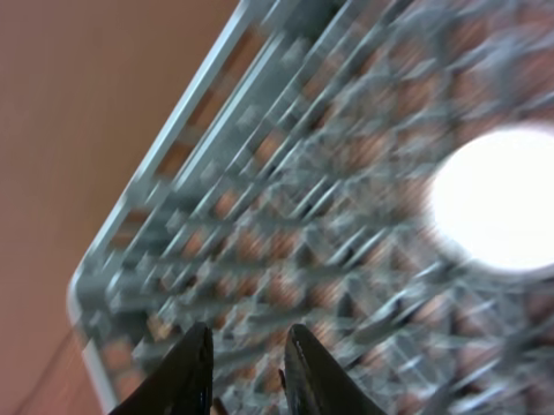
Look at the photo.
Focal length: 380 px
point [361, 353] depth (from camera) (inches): 11.4
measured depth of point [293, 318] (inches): 12.8
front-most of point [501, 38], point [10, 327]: point [501, 38]
